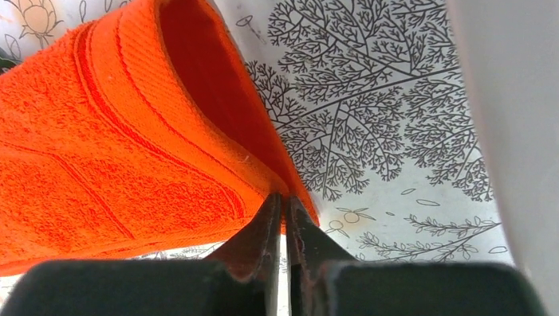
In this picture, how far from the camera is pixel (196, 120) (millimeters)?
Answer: 119 millimeters.
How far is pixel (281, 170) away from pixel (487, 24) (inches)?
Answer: 3.4 inches.
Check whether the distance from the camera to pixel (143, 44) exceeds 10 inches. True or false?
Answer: False.
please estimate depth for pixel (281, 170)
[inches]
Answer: 5.7 inches.
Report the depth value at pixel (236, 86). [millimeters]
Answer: 129 millimeters.
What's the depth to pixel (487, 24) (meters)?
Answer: 0.096 meters.
